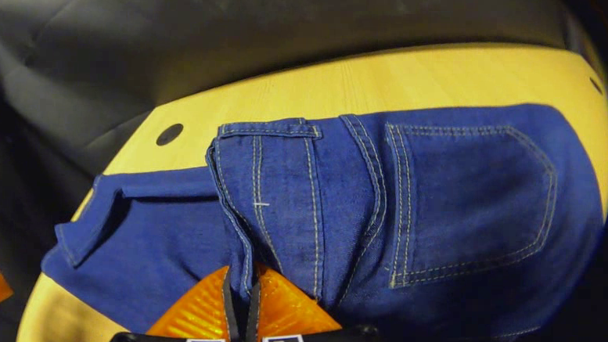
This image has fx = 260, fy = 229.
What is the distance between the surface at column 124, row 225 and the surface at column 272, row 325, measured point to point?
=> about 17.4 cm
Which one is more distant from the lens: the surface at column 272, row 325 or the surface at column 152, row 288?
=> the surface at column 152, row 288
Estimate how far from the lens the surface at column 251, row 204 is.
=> about 13.2 cm
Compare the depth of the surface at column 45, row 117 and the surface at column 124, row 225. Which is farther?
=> the surface at column 45, row 117
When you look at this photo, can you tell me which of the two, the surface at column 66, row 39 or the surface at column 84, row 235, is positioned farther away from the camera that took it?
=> the surface at column 66, row 39
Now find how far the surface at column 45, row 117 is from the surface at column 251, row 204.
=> about 63.5 cm
